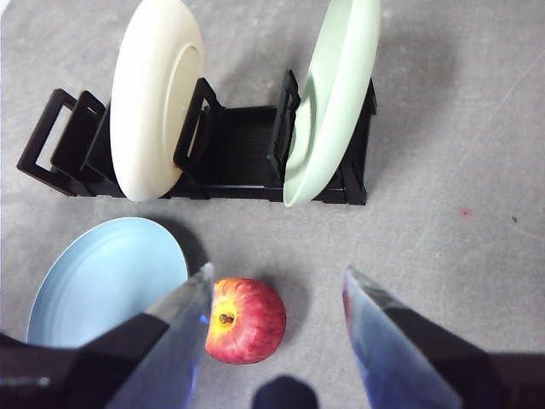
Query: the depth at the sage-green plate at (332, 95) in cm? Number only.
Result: 23.3
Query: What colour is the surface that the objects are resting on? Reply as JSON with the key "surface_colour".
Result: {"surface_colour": "grey"}
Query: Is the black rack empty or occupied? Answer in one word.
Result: Occupied
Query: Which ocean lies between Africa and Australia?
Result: The Indian Ocean lies between Africa and Australia.
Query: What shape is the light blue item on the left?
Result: The light blue item is round.
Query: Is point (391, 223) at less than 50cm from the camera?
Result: yep
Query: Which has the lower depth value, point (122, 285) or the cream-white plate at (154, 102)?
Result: cream-white plate at (154, 102)
